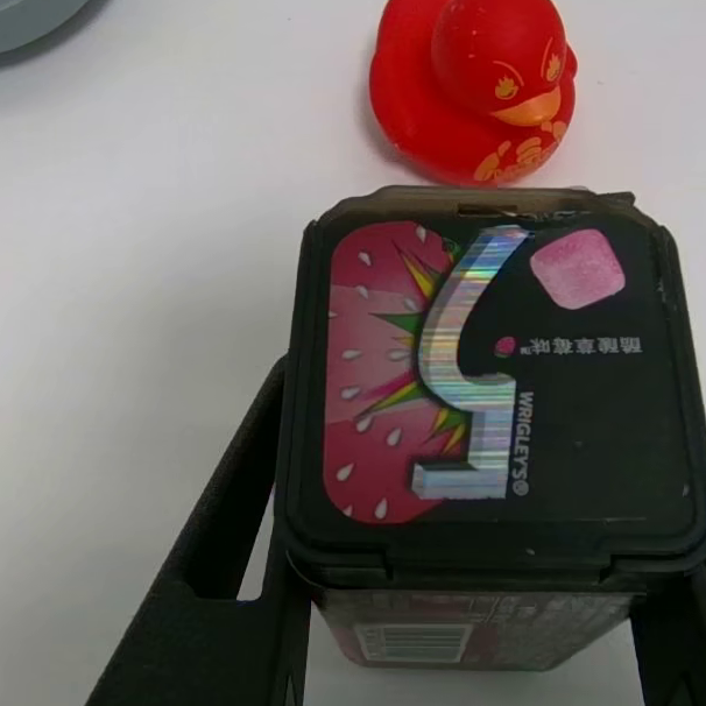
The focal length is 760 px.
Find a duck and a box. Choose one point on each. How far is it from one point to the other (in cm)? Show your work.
Duck: at (475, 61), depth ≈ 14.9 cm
Box: at (496, 484), depth ≈ 8.0 cm
Gap in the image plane ≈ 7.6 cm
Depth gap = 14.9 − 8.0 = 6.9 cm
Distance = √(gap in the image plane² + depth gap²) = √(7.6² + 6.9²) = 10.3 cm
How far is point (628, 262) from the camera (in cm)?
9.0
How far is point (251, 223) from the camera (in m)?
0.182
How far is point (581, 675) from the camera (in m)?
0.143
